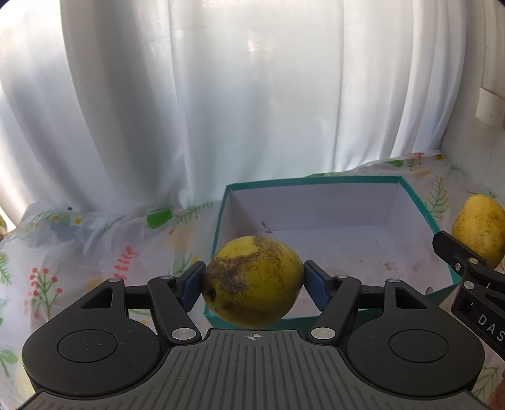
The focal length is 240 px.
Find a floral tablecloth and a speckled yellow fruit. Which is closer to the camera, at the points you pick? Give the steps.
Floral tablecloth: pixel (79, 252), depth ≈ 36.5 cm
Speckled yellow fruit: pixel (252, 284), depth ≈ 11.2 cm
Depths: 11.2 < 36.5
Closer to the camera: speckled yellow fruit
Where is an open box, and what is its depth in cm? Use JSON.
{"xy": [420, 202], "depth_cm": 27.9}
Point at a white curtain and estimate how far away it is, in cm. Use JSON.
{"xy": [221, 104], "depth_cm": 36.1}
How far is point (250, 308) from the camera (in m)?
0.112
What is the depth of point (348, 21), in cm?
29.4
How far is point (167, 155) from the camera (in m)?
0.406
